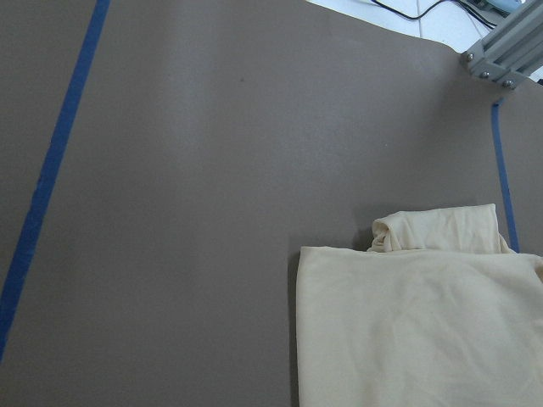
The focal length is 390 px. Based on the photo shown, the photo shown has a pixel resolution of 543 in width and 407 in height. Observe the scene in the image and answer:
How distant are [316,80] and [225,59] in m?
0.09

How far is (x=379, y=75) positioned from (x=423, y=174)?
0.359ft

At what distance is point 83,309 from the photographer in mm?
239

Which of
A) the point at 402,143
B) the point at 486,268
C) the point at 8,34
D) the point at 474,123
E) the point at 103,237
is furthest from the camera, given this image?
the point at 474,123

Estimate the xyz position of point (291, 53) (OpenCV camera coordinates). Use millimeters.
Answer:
(18, -141, 365)

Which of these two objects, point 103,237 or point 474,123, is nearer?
point 103,237

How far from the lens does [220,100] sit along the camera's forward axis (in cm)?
32.3

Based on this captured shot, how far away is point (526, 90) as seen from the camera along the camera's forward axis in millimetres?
463

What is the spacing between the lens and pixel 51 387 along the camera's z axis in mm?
221

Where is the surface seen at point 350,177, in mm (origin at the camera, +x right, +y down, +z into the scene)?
(68, -24, 340)

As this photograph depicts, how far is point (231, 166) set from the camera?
0.31 metres

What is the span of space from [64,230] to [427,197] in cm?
29.6

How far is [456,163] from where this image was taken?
1.266ft

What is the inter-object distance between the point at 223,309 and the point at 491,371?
0.727ft

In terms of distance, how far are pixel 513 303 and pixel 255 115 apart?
274mm

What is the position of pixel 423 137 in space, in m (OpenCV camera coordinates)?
(0.147, -0.066, 0.383)

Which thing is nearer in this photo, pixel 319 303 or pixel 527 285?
pixel 319 303

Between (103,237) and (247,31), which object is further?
(247,31)

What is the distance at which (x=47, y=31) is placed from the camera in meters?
0.29

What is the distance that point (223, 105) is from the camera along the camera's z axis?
32.2cm

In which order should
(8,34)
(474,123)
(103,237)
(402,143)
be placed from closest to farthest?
(103,237) < (8,34) < (402,143) < (474,123)

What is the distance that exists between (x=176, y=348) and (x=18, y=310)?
9.4 centimetres

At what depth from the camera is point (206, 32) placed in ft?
1.12
